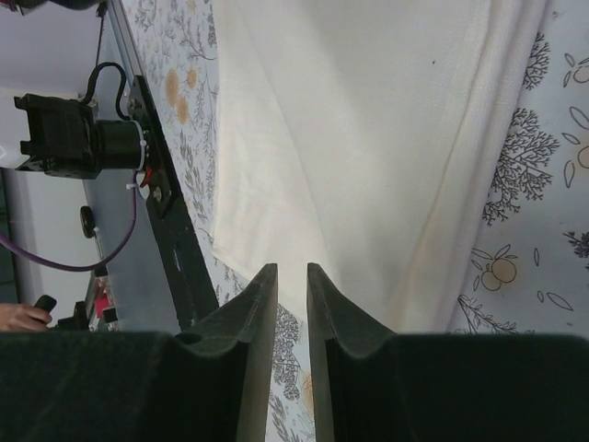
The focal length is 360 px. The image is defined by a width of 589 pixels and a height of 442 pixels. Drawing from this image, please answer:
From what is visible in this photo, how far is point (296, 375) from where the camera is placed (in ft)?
0.907

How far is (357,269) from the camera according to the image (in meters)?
0.215

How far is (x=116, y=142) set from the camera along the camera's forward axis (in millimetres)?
440

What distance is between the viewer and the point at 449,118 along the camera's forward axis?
0.162m

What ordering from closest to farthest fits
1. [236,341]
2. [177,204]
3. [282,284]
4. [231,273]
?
[236,341], [282,284], [231,273], [177,204]

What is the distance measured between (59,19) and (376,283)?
27.56 inches

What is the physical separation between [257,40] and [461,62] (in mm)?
163

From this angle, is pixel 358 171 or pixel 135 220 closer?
pixel 358 171

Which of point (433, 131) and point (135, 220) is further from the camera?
point (135, 220)

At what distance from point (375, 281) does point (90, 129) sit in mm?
390

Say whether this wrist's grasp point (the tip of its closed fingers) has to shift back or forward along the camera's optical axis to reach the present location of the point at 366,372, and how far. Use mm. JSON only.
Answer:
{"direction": "back", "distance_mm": 108}

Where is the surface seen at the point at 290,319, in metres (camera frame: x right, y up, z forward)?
(-0.003, -0.072, 0.275)

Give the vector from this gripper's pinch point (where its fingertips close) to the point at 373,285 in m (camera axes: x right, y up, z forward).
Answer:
(0.046, -0.016, 0.058)

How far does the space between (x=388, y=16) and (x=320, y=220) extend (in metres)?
0.119

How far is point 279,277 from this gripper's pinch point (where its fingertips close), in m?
0.128

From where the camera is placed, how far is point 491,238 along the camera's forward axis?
154 millimetres

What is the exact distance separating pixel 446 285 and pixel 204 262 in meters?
0.274

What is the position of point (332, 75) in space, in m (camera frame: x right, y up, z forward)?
(0.022, 0.088, 0.212)

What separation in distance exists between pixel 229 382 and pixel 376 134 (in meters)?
0.167

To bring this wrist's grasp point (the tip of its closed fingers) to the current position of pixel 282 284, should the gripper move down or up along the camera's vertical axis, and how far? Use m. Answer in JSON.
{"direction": "down", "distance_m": 0.025}

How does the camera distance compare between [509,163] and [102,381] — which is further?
[509,163]

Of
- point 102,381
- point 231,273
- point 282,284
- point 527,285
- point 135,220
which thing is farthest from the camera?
point 135,220

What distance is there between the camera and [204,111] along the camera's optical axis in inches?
13.78

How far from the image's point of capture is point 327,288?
4.40 inches

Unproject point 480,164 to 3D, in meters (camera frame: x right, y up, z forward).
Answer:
(0.080, 0.026, 0.154)

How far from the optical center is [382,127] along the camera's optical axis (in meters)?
0.190

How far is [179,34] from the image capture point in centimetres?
38.0
